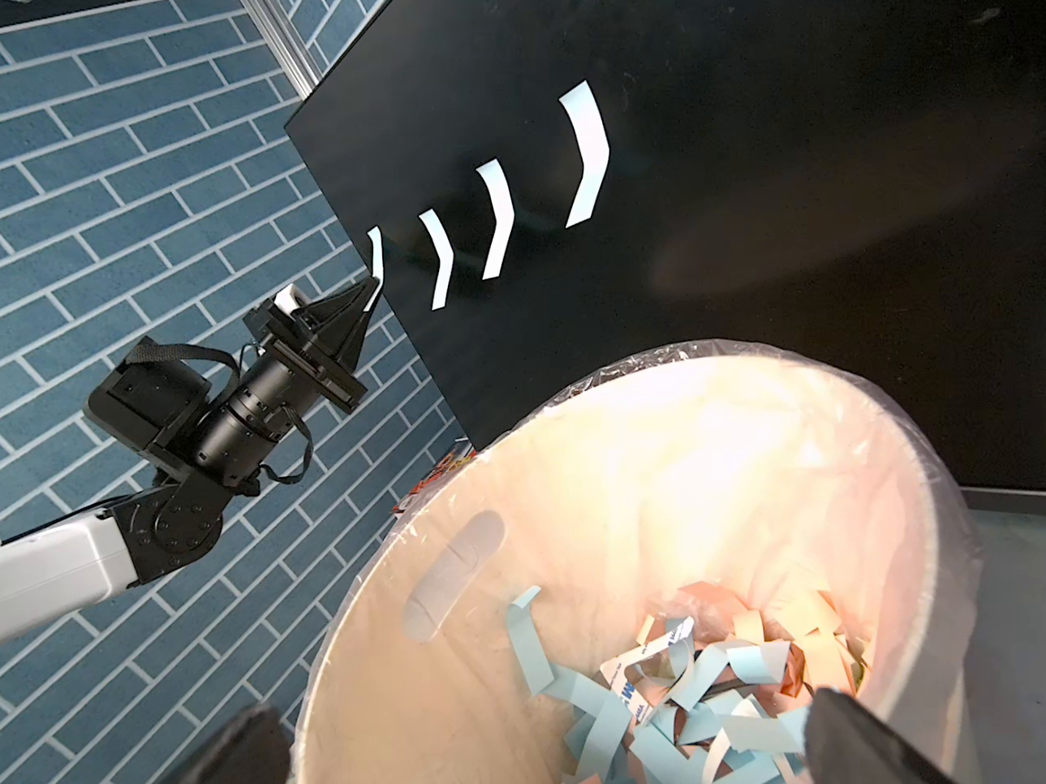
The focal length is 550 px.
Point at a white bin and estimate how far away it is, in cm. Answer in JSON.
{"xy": [720, 462], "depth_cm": 32.5}
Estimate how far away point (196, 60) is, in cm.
76.6
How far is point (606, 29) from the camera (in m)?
0.27
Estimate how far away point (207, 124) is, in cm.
76.7
